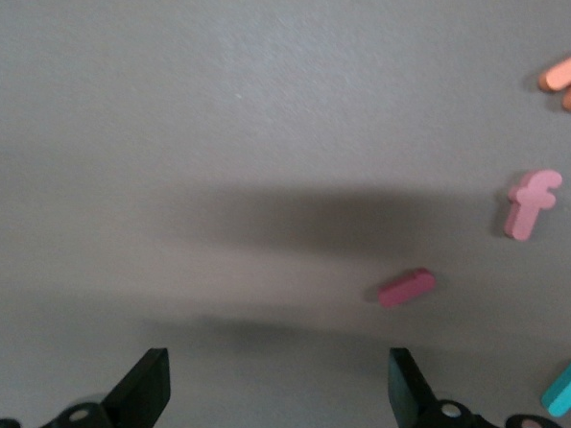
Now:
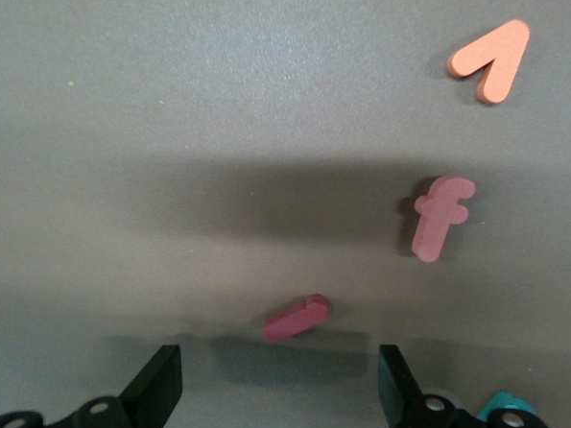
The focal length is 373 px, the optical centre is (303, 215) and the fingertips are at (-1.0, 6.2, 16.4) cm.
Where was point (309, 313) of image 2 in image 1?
[418, 282]
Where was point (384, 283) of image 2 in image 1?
[481, 259]
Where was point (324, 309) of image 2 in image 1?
[432, 279]
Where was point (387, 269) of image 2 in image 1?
[483, 247]
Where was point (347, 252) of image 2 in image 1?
[450, 232]
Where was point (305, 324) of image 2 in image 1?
[416, 292]
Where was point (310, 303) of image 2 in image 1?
[418, 275]
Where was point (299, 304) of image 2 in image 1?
[408, 276]
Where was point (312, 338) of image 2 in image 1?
[423, 303]
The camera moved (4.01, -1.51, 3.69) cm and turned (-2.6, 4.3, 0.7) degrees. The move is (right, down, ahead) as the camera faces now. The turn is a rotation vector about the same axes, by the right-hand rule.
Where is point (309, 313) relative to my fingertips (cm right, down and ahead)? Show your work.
Same point in image 1: (418, 282)
Lens distortion: small
Corrected for the turn = (418, 282) rotated by (2.6, -4.3, -0.7) degrees = (388, 262)
Parallax in x = 388 - 309 = 79 px
Pixels from centre = 388 - 303 = 85 px
Depth = (focal length * move right - pixels from centre * move ahead) / parallax = (373 * 4.01 - 85 * 3.69) / 79 = (1495.73 - 313.65) / 79 = 1182.08 / 79 = 15.0 cm
Right of the camera = (x - centre x) * depth / focal length = (309 - 303) * 15.0 / 373 = 0.2 cm
Down from the camera = (y - centre y) * depth / focal length = (313 - 215) * 15.0 / 373 = 3.9 cm
From the fingertips = (right, down, depth) - fingertips = (0.2, 3.9, 15.0) - (-1.0, 6.2, 16.4) = (1.2, -2.3, -1.4) cm
Would the fingertips close on that exact spot? no
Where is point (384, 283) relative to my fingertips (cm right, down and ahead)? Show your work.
Same point in image 1: (481, 259)
Lens distortion: small
Corrected for the turn = (481, 259) rotated by (2.6, -4.3, -0.7) degrees = (448, 239)
Parallax in x = 448 - 384 = 64 px
Pixels from centre = 448 - 303 = 145 px
Depth = (focal length * move right - pixels from centre * move ahead) / parallax = (373 * 4.01 - 145 * 3.69) / 64 = (1495.73 - 535.05) / 64 = 960.68 / 64 = 15.0 cm
Right of the camera = (x - centre x) * depth / focal length = (384 - 303) * 15.0 / 373 = 3.3 cm
Down from the camera = (y - centre y) * depth / focal length = (283 - 215) * 15.0 / 373 = 2.7 cm
From the fingertips = (right, down, depth) - fingertips = (3.3, 2.7, 15.0) - (-1.0, 6.2, 16.4) = (4.3, -3.5, -1.4) cm
Would the fingertips close on that exact spot? no
